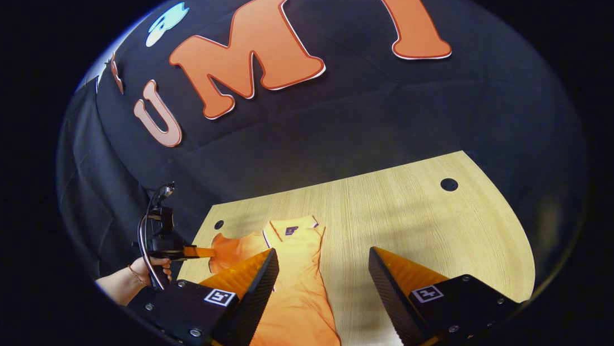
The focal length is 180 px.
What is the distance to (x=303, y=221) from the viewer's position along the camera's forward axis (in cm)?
50.3

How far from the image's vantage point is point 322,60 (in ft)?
1.036

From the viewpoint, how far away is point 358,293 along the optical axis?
0.899ft

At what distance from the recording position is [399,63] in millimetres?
292

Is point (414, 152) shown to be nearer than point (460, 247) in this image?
No

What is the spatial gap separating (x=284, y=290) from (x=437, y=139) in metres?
0.628

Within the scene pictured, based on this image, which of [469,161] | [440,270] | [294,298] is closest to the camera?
[440,270]

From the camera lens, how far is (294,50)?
0.300 metres

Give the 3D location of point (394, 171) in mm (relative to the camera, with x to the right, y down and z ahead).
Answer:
(284, -5, 540)

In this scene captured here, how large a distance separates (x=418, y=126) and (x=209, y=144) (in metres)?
0.648

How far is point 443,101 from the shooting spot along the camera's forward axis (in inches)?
13.18

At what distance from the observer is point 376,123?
0.431 meters

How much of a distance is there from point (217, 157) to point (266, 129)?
0.235m

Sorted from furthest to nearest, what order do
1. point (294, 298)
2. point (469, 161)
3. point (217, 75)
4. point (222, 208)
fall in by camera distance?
point (222, 208) → point (469, 161) → point (217, 75) → point (294, 298)

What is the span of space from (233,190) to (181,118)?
397 millimetres

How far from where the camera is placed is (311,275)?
34.7 centimetres

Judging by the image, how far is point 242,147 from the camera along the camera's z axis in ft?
1.757

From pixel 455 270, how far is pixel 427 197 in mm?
243

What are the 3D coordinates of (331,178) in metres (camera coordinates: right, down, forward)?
(0.083, 0.022, 0.609)

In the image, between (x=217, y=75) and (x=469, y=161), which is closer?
(x=217, y=75)

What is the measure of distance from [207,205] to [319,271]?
719mm

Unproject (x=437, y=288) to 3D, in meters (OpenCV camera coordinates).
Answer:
(0.068, 0.069, 0.056)

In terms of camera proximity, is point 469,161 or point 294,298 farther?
point 469,161
